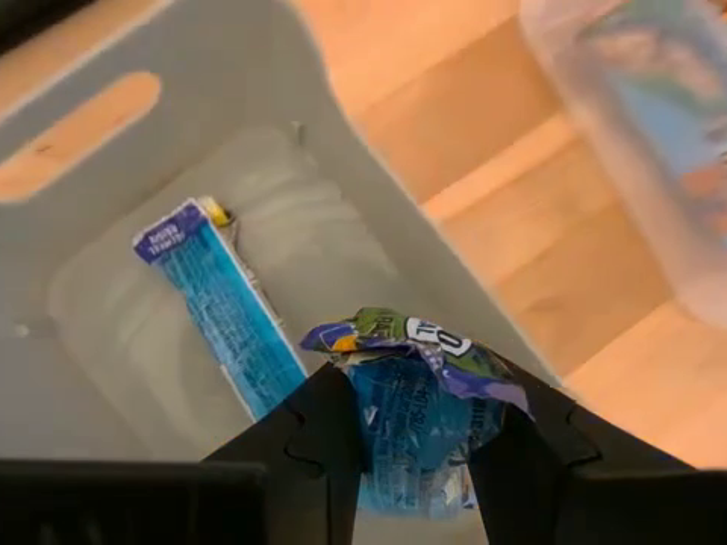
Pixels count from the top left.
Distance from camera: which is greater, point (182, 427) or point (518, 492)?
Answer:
I think point (182, 427).
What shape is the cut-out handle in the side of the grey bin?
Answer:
The handle cut-out is a long slot with rounded ends.
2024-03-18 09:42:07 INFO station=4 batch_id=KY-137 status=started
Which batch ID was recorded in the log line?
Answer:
The log line recorded the batch ID KY-137.
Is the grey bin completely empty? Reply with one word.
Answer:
No
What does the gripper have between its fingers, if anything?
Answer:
The gripper is holding a crinkled blue wrapper with purple and green at one end.
